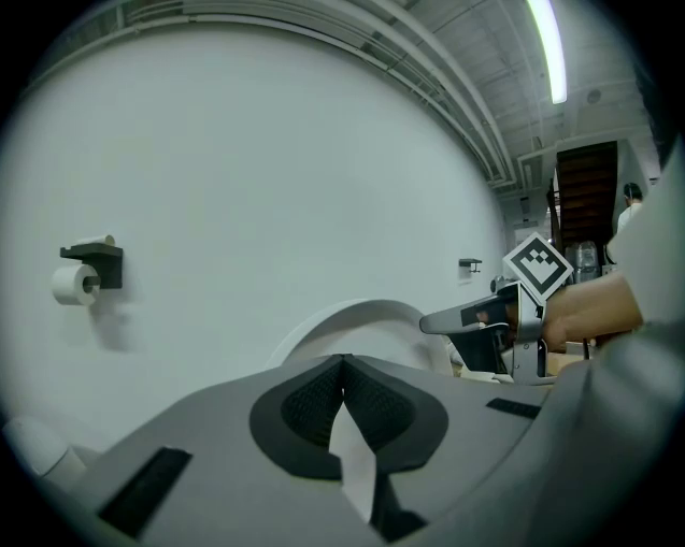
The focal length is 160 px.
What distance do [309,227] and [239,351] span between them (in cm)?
38.8

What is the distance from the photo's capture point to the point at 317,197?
1.548ft

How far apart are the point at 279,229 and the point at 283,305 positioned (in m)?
0.205

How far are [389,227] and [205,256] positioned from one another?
24.25 inches

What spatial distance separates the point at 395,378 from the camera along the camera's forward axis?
0.225ft

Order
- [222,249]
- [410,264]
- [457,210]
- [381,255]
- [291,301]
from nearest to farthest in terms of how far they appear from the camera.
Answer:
[222,249]
[291,301]
[381,255]
[410,264]
[457,210]

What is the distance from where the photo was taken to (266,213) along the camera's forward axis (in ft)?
1.294

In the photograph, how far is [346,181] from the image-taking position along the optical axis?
0.528 m

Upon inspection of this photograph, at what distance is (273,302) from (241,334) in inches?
4.61

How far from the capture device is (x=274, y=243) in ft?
1.330

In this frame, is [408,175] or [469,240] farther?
[469,240]

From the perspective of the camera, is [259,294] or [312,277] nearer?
[259,294]

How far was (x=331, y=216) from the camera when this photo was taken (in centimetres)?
49.4

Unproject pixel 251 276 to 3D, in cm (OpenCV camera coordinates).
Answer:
(-22.7, 0.8, 37.3)

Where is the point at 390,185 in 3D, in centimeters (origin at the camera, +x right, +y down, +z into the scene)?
(21.2, -38.5, 64.6)

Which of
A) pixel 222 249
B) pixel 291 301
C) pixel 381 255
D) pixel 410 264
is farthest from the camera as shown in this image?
pixel 410 264

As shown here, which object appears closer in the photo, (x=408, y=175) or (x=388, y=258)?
(x=388, y=258)

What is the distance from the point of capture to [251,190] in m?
0.373

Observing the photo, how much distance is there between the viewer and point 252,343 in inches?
14.36

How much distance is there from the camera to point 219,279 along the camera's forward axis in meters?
0.334

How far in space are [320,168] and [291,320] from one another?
0.485m

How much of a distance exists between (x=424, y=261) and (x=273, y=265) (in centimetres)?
66.9

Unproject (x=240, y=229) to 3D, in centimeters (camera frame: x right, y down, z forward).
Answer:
(-25.6, -11.2, 36.1)
